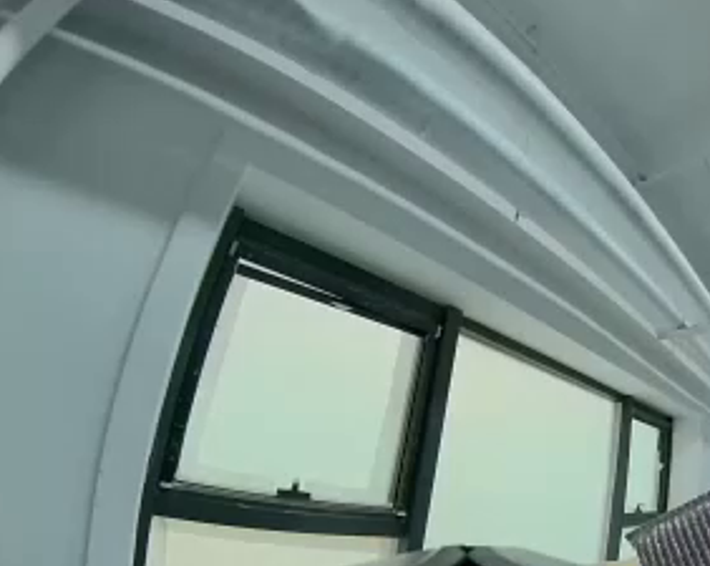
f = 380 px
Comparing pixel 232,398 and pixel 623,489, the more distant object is pixel 623,489.
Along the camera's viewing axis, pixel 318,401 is 4.4ft out.
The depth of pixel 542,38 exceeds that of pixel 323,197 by 2.0ft.
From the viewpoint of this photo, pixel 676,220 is 7.7ft away.
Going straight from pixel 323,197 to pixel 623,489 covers 8.4ft.
